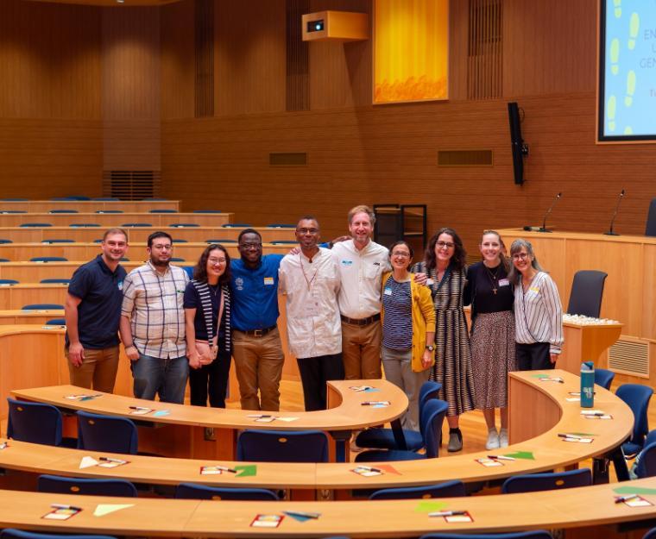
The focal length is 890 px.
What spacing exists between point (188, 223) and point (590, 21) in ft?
24.0

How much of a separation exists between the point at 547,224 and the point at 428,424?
7540 millimetres

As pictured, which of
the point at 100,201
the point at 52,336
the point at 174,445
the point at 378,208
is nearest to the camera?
the point at 174,445

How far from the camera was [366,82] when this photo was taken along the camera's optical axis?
14.4 meters

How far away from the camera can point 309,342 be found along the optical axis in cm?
625

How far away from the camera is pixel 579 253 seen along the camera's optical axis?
30.3 ft

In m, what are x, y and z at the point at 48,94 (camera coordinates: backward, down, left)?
(-18.72, -3.70, 5.90)

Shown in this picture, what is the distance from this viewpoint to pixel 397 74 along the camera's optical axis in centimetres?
1377

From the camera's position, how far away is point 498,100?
12.4 m

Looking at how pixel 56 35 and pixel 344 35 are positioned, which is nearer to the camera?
pixel 344 35

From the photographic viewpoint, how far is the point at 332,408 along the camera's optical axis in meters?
5.67

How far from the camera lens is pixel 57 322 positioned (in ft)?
25.7

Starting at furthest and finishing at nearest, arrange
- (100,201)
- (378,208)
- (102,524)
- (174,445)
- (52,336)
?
(100,201) → (378,208) → (52,336) → (174,445) → (102,524)

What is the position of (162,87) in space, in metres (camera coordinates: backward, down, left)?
(-18.64, -3.83, 3.48)

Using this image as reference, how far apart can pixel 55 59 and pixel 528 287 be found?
1504cm

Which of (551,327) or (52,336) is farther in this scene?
(52,336)

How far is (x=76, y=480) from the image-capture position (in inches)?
151

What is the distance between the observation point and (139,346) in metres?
6.04

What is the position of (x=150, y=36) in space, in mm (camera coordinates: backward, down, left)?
(-18656, -4909, 3736)

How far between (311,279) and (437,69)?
7.77 m

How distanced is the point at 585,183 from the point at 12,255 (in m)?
7.60

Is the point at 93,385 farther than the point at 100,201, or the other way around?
the point at 100,201

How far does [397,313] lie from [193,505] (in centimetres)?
301
